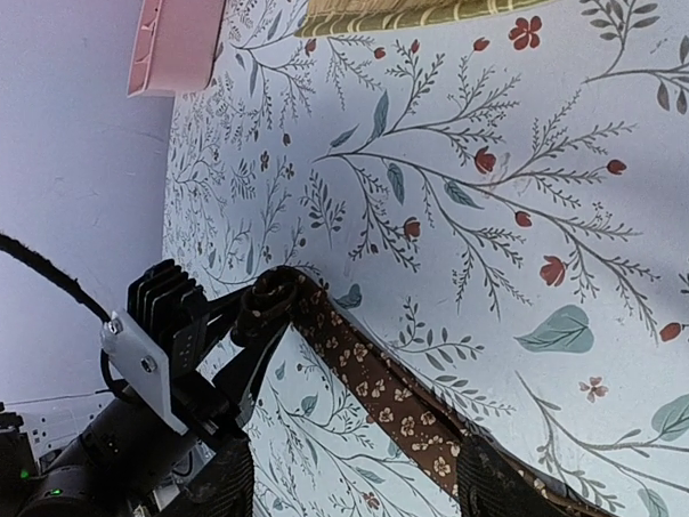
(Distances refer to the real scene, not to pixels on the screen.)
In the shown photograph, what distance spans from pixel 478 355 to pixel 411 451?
0.067 meters

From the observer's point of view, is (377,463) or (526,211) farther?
(377,463)

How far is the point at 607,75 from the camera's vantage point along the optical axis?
110 millimetres

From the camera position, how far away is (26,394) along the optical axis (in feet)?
1.994

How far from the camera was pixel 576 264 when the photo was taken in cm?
12.9

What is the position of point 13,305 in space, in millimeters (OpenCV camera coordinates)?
(-637, 91, 556)

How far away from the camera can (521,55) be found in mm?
137

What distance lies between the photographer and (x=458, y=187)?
0.171 m

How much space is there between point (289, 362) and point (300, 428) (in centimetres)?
5.8

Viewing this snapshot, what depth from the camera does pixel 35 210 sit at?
54.7cm

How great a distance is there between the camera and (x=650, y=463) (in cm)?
10.1

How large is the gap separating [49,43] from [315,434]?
2.369 feet

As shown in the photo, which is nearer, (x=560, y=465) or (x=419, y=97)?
(x=560, y=465)

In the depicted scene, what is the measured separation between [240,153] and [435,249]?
249 mm

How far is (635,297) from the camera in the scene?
0.111m

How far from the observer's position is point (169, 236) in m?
0.623

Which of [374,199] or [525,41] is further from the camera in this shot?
[374,199]

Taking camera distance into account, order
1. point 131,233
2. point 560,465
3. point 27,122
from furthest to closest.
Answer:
point 131,233 → point 27,122 → point 560,465

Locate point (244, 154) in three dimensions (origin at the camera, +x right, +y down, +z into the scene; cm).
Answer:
(-9.5, -9.8, 35.3)

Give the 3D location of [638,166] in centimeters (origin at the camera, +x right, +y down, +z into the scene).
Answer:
(10.3, -3.2, 10.7)

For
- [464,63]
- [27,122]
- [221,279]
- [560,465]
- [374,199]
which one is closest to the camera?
[560,465]

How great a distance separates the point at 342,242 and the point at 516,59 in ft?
0.480

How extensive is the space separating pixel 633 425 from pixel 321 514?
27.4cm
